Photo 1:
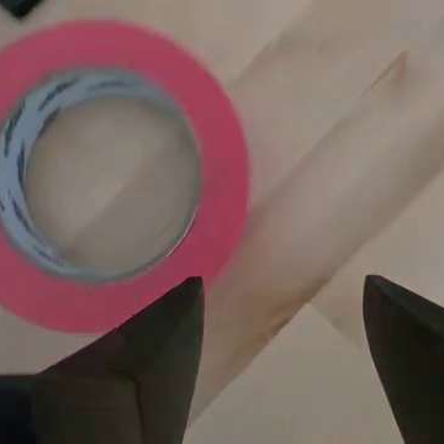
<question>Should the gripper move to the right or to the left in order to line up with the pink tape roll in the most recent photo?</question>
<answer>Left</answer>
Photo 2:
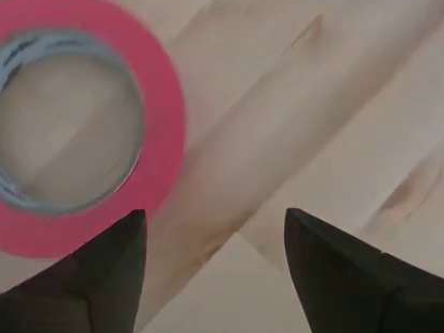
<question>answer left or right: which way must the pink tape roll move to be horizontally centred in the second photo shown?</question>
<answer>Right</answer>
